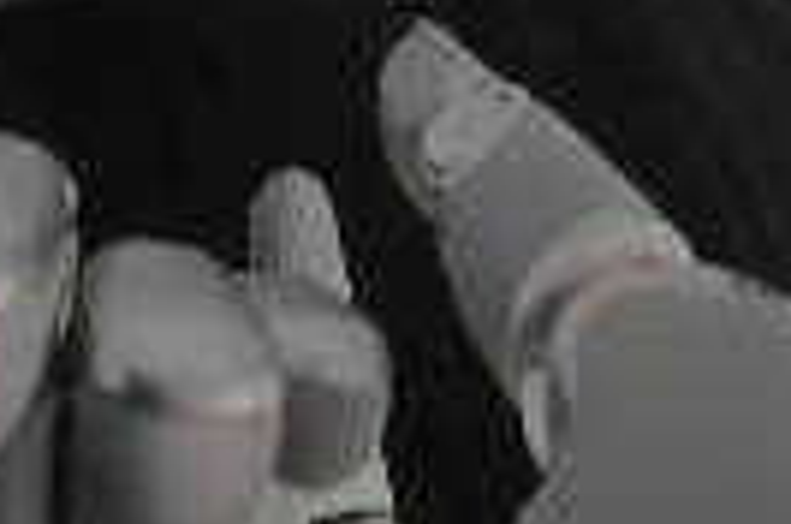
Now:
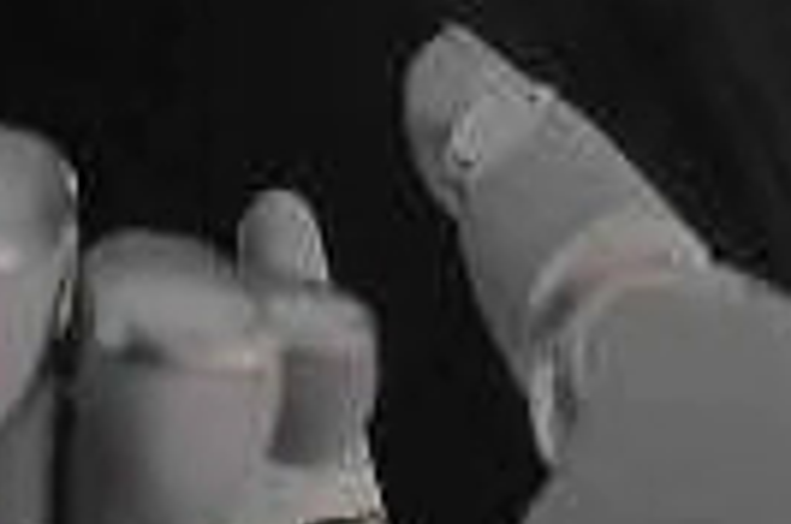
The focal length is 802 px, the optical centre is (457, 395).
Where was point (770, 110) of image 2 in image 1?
[752, 174]
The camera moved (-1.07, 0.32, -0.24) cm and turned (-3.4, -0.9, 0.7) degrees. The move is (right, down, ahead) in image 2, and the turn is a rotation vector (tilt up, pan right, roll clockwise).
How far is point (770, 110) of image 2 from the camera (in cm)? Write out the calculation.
Same point in image 1: (752, 174)
Lens distortion: too large to triangulate
Depth ≈ 118.6 cm
